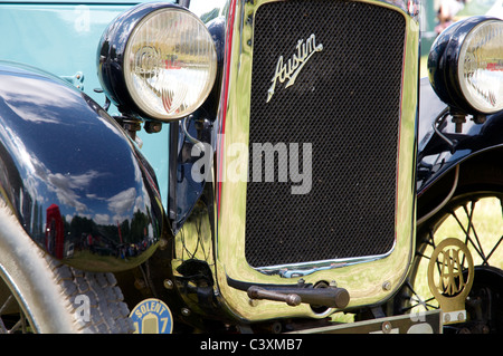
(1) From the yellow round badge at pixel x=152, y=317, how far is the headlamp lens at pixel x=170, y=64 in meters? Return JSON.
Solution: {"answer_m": 0.40}
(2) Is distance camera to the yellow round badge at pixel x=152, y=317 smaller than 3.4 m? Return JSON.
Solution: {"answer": true}
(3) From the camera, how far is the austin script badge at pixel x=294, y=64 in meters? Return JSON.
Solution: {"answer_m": 1.81}
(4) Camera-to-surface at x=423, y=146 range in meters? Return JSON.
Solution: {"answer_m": 2.18}
